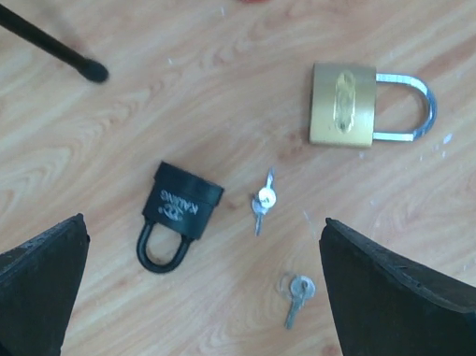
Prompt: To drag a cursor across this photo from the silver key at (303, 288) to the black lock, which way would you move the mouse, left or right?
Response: Left.

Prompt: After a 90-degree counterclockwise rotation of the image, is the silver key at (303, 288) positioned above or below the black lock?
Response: Above.

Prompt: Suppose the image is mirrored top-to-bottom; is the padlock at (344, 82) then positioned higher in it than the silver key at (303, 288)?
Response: No.

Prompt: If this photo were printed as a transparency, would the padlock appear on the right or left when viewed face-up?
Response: Right.

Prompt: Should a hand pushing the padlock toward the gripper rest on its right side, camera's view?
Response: Yes.

